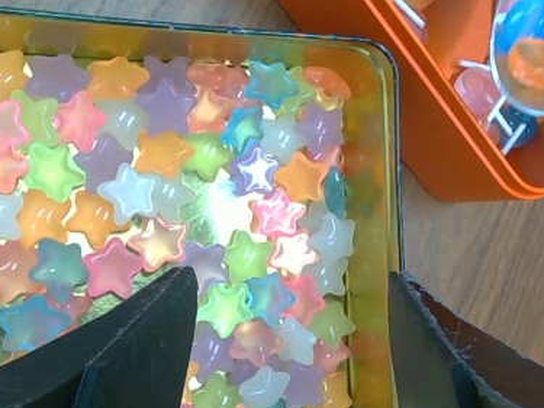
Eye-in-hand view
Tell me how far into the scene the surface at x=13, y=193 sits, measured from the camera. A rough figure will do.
19cm
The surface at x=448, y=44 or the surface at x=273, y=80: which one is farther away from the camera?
the surface at x=448, y=44
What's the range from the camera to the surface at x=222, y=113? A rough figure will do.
22cm
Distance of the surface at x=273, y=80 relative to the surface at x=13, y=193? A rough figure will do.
10cm
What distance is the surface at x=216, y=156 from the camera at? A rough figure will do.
22cm
